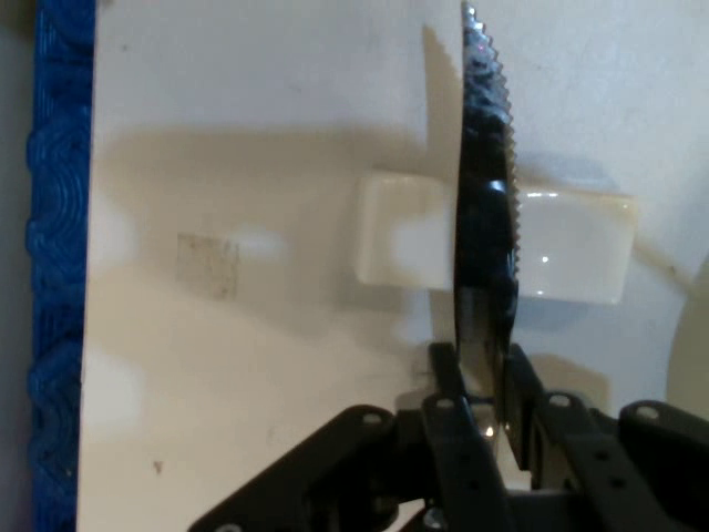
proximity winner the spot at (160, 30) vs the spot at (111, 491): the spot at (160, 30)
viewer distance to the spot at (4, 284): 54 cm
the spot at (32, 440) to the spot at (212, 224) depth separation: 24 cm
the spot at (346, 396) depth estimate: 21 cm
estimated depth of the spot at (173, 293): 21 cm
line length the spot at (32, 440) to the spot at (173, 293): 30 cm
